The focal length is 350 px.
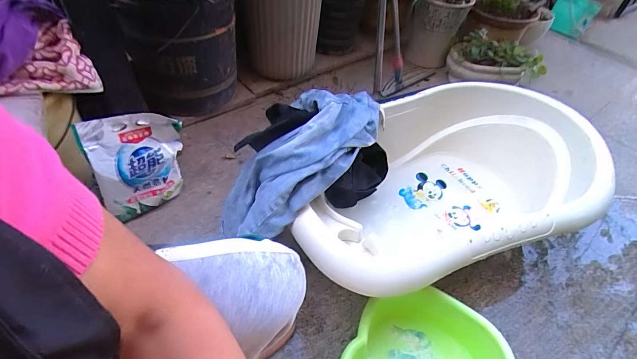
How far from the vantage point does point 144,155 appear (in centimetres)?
85.9

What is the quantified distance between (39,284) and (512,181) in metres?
1.11

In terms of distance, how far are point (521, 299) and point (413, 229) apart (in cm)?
29.6

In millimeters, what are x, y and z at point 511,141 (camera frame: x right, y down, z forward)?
(570, -112, 1031)

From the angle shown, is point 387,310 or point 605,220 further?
point 605,220

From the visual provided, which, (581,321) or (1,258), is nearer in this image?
(1,258)

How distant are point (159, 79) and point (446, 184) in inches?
36.63

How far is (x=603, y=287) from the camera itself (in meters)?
0.88

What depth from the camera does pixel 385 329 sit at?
0.75 m

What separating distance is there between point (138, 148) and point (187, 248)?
0.59m

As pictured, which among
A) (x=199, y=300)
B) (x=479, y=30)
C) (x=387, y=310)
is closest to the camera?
(x=199, y=300)

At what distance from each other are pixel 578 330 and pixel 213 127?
117.8 centimetres

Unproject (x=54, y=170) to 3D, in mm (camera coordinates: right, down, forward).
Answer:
(-155, -5, 205)

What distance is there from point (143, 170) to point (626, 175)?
1520 mm

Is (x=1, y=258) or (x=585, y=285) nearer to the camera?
(x=1, y=258)

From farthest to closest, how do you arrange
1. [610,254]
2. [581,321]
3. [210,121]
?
[210,121], [610,254], [581,321]

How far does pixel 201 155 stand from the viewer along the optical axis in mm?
1089

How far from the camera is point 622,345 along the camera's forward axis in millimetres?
789

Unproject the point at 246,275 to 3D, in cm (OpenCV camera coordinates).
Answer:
(-6.8, 9.1, 33.3)

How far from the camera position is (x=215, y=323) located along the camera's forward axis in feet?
0.93

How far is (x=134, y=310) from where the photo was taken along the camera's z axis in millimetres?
249

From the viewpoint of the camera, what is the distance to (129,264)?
0.821 feet

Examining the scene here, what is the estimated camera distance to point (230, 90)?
1.19 m
